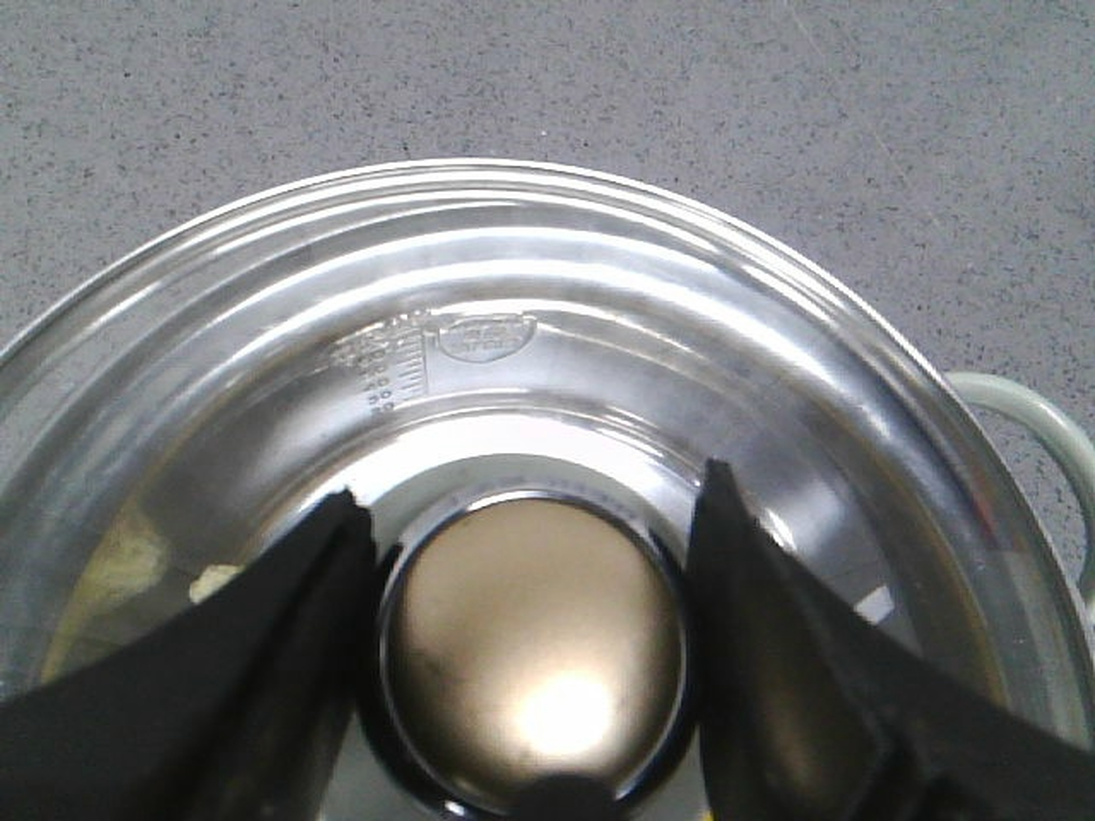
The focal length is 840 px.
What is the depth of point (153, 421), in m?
0.18
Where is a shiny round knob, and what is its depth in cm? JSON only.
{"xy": [534, 625], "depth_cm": 10.3}
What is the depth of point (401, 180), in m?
0.19
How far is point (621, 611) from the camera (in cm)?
10.5
